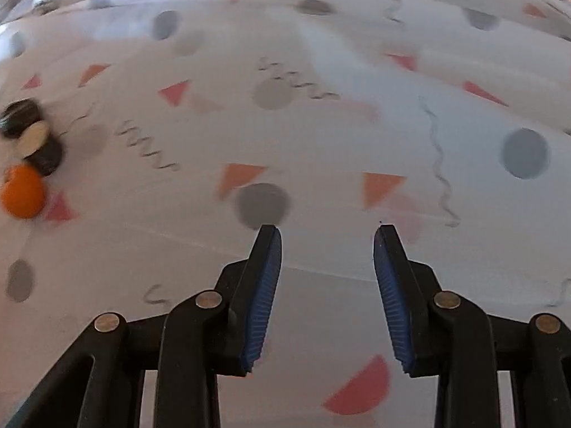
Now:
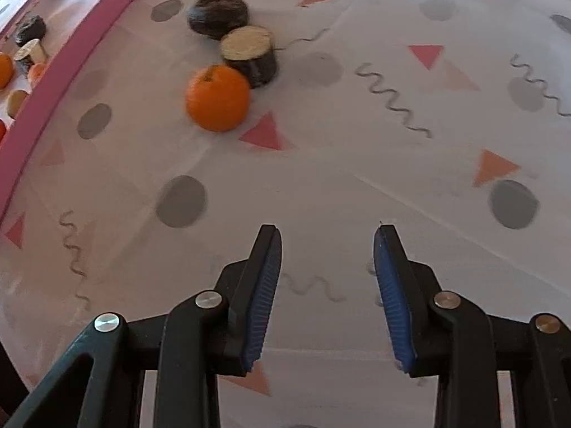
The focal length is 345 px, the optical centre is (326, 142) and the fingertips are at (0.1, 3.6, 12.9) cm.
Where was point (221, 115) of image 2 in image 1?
[26, 205]
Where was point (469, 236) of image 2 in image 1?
[221, 249]
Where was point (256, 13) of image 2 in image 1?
[46, 107]
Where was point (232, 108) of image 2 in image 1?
[30, 197]
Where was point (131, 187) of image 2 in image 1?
out of view
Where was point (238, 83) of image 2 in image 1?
[30, 175]
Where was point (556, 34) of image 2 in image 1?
[303, 20]
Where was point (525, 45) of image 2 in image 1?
[273, 44]
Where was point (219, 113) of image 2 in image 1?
[23, 204]
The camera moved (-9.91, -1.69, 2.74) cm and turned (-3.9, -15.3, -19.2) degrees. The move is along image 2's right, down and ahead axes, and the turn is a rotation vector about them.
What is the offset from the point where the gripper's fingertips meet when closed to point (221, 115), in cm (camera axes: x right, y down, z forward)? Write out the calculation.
In image 1: (26, 205)
Lens distortion: too large to triangulate
Estimated depth ≈ 18.3 cm
Right of the camera = (x − centre x) × depth / focal length = (221 − 326) × 18.3 / 345 = -5.6 cm
Down from the camera = (y − centre y) × depth / focal length = (115 − 142) × 18.3 / 345 = -1.4 cm
Offset = (right, down, depth) − fingertips = (-5.6, -1.4, 18.3) − (0.1, 3.6, 12.9) = (-5.7, -5.0, 5.4) cm
Between the fingers? no
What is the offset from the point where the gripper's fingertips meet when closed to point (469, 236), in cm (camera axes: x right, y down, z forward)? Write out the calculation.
In image 1: (221, 249)
Lens distortion: too large to triangulate
Estimated depth ≈ 16.7 cm
Right of the camera ≈ 7.6 cm
Down from the camera ≈ 5.0 cm
Offset = (right, down, depth) − fingertips = (7.6, 5.0, 16.7) − (0.1, 3.6, 12.9) = (7.5, 1.4, 3.8) cm
Between the fingers? no
